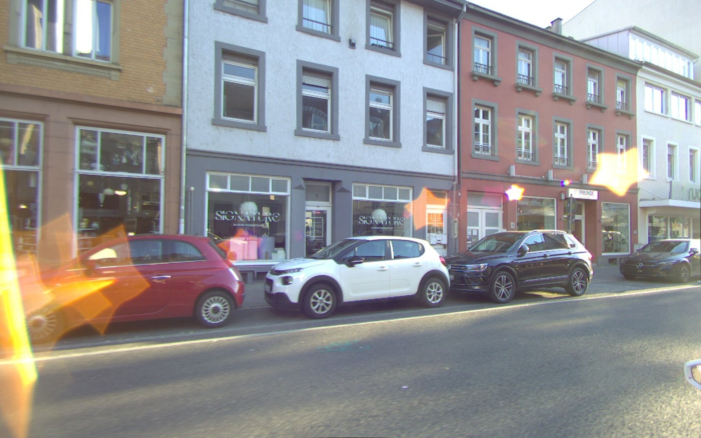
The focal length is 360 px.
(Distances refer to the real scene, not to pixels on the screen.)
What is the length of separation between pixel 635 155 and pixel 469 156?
1151 centimetres

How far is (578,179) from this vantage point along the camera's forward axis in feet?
54.4

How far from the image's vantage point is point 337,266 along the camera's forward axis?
672cm

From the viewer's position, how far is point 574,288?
9.28m

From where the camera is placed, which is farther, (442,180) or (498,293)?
(442,180)

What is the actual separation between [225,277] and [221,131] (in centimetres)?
536

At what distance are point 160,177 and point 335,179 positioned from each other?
16.2ft

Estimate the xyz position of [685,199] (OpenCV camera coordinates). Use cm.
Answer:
(1716, -110, 1856)

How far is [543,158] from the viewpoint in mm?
15742

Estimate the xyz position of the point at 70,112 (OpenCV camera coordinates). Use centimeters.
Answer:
(-665, -247, 845)

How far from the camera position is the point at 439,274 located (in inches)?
314

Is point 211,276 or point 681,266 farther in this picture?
point 681,266

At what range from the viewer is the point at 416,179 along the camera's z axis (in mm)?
12795

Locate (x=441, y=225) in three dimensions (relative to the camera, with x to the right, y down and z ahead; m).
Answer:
(3.30, 0.13, 13.44)

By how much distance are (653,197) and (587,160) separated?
4.20 meters

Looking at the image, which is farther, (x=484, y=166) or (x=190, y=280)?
(x=484, y=166)

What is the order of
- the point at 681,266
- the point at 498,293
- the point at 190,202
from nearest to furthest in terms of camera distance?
the point at 498,293
the point at 190,202
the point at 681,266

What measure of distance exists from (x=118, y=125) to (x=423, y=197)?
935 centimetres

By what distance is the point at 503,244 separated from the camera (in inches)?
417

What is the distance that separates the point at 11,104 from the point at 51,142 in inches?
40.7

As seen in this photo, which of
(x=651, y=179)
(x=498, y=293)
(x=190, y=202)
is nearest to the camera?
(x=498, y=293)

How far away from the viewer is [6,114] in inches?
316

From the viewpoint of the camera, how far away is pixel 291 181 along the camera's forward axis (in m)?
10.8
